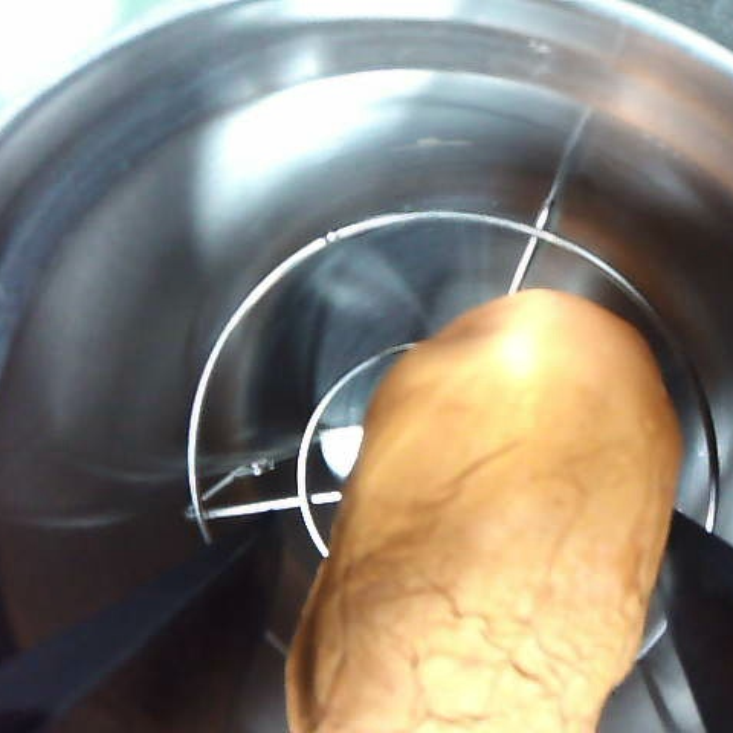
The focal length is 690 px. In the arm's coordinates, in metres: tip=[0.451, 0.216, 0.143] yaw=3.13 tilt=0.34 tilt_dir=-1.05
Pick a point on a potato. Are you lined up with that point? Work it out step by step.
Potato: at (481, 588)
Going straight down, the gripper lands at: (471, 529)
Offset right in the image: about 0.007 m
Offset up in the image: about 0.003 m
Image right, in the arm's axes = (cos(yaw), sin(yaw)) = (cos(3.13), sin(3.13)) = (-1.000, 0.012)
Image up, in the arm's axes = (-sin(yaw), cos(yaw)) = (-0.012, -1.000)
Move = offset right * image right + offset up * image up = 0.007 * (-1.000, 0.012) + 0.003 * (-0.012, -1.000) = (-0.007, -0.003) m
Goal = tip + move = (0.451, 0.216) + (-0.007, -0.003) = (0.444, 0.213) m
Length of the move = sqrt((-0.007)^2 + (-0.003)^2) = 0.008 m
Lined up (within 0.02 m)? 0.008 < 0.02, so yes
